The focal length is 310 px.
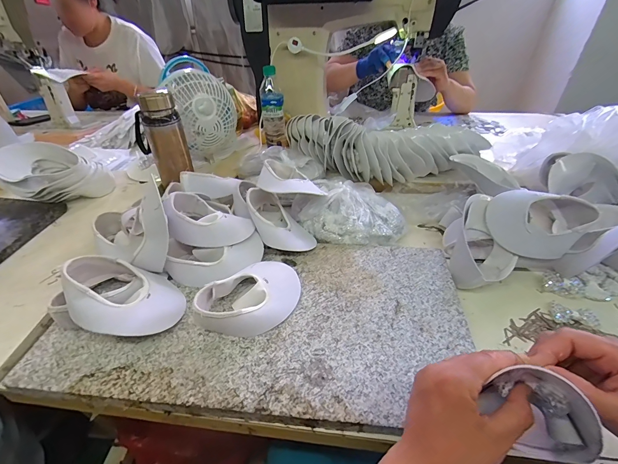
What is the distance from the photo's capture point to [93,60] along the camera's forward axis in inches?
49.59

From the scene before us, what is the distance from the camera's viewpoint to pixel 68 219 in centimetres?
66.4

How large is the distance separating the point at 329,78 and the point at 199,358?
98.8 centimetres

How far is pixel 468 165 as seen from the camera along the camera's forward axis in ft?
2.125

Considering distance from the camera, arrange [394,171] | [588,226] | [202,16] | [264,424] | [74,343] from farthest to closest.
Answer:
[202,16] > [394,171] > [588,226] > [74,343] > [264,424]

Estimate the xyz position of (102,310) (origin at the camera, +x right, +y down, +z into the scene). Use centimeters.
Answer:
(-26.5, 10.1, 39.6)

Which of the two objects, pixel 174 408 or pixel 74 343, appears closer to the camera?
pixel 174 408

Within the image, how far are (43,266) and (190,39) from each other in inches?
80.36

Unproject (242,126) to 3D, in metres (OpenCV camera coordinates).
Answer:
(-0.219, -0.348, 1.021)

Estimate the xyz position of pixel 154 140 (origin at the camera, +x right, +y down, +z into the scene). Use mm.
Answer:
(-331, -197, 663)

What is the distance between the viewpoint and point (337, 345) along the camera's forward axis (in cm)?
41.4

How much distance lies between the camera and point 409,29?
30.62 inches

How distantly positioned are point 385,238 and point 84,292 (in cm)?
47.0

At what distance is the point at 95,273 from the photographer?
42.8cm

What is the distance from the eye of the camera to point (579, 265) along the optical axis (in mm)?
500

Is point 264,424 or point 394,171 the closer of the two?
point 264,424

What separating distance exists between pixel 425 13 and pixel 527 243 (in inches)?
24.37

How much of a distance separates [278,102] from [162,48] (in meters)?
1.854

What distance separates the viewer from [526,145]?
0.752 m

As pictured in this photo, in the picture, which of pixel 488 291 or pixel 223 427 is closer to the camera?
pixel 223 427

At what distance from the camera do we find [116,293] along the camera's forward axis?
438 millimetres

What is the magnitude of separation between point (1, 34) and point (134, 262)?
0.987 m

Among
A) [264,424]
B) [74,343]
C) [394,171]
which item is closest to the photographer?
[264,424]
